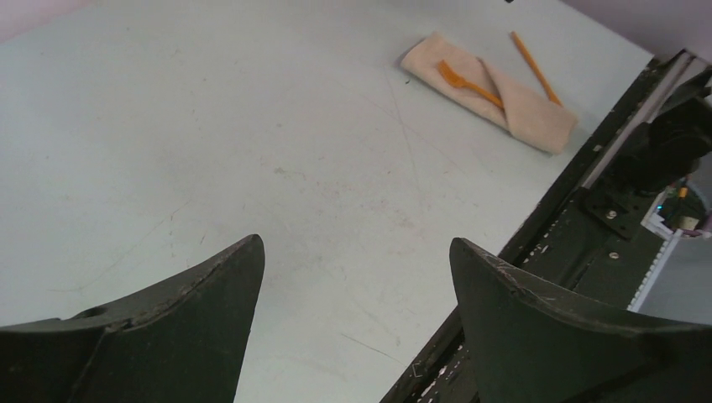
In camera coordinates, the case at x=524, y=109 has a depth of 19.8 inches.
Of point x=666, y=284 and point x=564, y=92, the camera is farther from point x=564, y=92.
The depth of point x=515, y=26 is 24.1 inches.
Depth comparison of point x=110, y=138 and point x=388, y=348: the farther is point x=110, y=138.
